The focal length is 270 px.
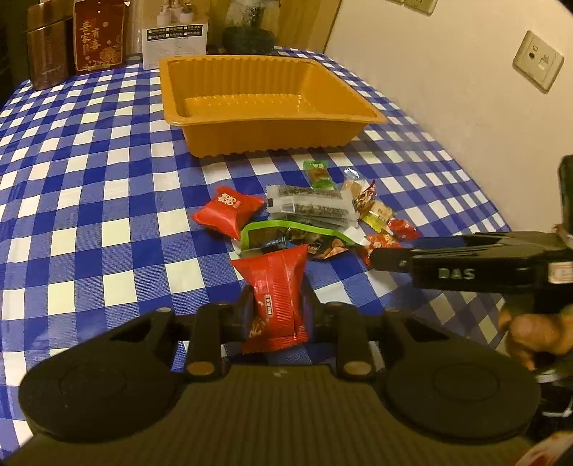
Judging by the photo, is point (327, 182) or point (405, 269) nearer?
point (405, 269)

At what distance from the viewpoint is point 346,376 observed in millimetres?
58

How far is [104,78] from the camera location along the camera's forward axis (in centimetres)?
37.8

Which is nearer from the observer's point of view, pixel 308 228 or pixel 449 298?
pixel 308 228

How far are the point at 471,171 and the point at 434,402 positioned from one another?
0.536 meters

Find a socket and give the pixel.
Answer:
(537, 61)

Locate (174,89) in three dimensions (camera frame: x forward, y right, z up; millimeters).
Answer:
(328, -152, 197)

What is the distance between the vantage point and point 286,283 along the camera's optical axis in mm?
148

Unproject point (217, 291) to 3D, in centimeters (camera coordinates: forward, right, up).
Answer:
(19.7, -4.8, -5.0)

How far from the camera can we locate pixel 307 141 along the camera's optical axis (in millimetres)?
321

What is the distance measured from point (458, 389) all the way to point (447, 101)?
0.568 metres

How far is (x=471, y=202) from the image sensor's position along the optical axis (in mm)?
367

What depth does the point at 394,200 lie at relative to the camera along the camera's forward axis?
1.031 feet

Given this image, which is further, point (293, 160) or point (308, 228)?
point (293, 160)

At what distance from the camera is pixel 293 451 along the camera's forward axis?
0.036 meters

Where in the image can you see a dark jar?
[249, 36]

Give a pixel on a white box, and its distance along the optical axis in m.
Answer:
[176, 39], 0.401 m

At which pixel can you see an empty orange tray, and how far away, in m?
(265, 118), 0.247 m

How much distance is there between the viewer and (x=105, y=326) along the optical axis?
0.154 meters

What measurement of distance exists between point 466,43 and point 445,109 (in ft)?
0.526

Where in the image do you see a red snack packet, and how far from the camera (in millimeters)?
(278, 298), 144 millimeters

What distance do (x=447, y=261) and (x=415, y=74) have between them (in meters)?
0.529
